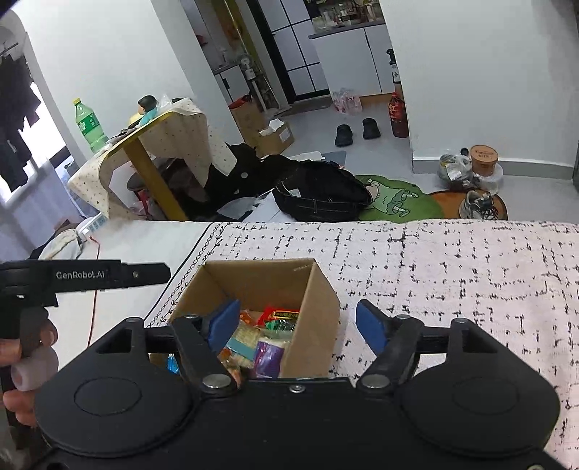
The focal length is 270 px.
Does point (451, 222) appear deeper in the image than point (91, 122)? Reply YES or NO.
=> NO
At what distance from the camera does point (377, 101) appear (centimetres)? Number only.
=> 211
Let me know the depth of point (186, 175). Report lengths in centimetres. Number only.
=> 155
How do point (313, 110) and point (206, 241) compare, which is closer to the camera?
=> point (206, 241)
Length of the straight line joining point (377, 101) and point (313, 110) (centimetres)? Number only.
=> 70
